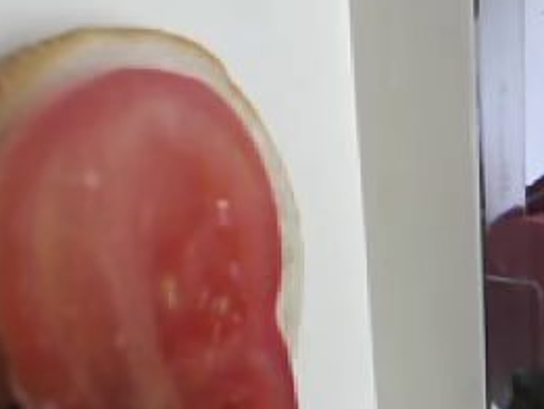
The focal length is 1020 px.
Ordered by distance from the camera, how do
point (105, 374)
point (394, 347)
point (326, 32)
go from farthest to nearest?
point (394, 347) → point (326, 32) → point (105, 374)

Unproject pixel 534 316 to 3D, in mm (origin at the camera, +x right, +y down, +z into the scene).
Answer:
(59, 25, 229)

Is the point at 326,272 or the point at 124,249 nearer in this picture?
the point at 124,249

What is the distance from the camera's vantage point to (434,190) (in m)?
0.213

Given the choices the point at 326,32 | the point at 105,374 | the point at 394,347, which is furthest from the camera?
the point at 394,347

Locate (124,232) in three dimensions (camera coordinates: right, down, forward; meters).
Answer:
(-0.017, 0.003, 0.121)

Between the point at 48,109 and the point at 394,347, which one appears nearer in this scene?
the point at 48,109

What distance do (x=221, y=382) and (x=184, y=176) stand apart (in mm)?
27

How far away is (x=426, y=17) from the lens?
0.664 ft

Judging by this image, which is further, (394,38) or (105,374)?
(394,38)

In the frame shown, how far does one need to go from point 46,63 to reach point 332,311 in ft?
0.338

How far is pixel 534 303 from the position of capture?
8.99 inches

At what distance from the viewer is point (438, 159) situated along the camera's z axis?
0.692ft

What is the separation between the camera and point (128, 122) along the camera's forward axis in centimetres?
12.5

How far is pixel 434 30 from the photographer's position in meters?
0.202

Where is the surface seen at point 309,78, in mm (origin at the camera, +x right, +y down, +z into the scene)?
(7, -25, 200)

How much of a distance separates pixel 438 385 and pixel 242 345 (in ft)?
0.348

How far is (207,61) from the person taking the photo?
0.509 feet

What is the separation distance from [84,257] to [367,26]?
10.9 cm

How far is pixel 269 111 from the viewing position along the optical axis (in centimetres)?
19.0

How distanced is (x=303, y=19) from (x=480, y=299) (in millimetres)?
71

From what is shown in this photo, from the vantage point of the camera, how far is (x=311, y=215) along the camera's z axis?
0.677 feet

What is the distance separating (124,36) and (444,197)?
0.305 ft
